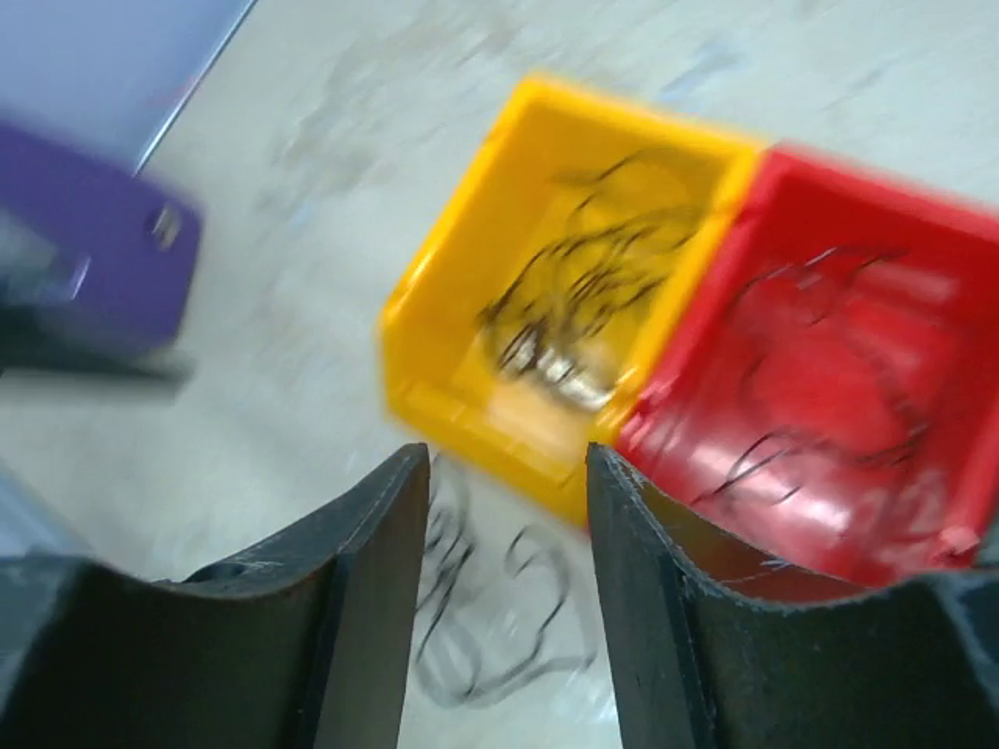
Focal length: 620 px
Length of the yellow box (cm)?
18.0 centimeters
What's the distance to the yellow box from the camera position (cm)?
31.4 centimeters
